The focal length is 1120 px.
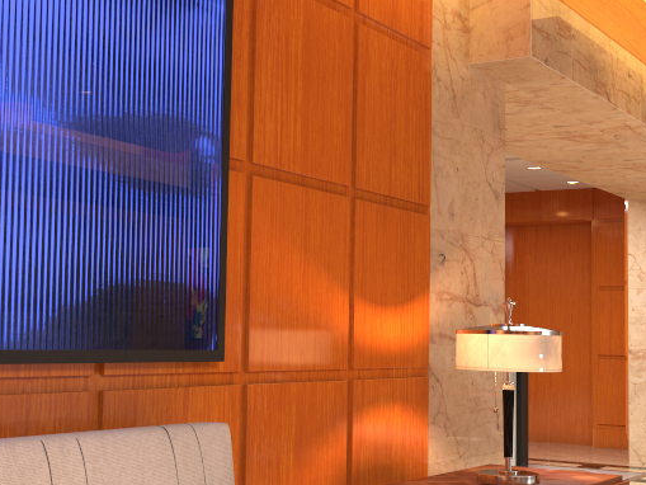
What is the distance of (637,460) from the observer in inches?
459

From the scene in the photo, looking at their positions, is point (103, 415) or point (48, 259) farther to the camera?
point (103, 415)

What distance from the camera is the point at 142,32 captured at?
12.2ft

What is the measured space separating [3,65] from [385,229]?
241 centimetres

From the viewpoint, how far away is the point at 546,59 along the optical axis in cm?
622

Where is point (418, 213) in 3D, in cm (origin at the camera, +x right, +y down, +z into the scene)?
(46, -14, 552)

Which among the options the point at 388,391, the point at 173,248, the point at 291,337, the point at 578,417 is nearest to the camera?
the point at 173,248

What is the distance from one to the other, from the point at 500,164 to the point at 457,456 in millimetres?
1722

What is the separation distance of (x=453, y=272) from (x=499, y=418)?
101cm

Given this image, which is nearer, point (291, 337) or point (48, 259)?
point (48, 259)

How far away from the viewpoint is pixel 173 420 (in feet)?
12.7

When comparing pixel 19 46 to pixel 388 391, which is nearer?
pixel 19 46

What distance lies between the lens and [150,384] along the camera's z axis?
3.80 meters

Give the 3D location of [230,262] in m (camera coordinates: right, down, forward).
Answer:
(-0.35, 0.07, 4.18)

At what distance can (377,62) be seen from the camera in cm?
521

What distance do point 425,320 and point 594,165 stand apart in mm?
4623

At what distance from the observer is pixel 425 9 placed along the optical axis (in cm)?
566

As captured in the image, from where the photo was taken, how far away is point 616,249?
13284 millimetres

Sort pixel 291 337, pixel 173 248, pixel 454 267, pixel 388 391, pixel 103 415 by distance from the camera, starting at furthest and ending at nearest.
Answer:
pixel 454 267 > pixel 388 391 > pixel 291 337 > pixel 173 248 > pixel 103 415

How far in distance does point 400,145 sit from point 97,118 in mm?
2164

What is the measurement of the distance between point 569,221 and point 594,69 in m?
6.91

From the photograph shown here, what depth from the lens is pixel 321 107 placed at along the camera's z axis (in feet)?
15.7

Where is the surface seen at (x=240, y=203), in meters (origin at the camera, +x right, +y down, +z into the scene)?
(-0.31, -0.15, 4.24)
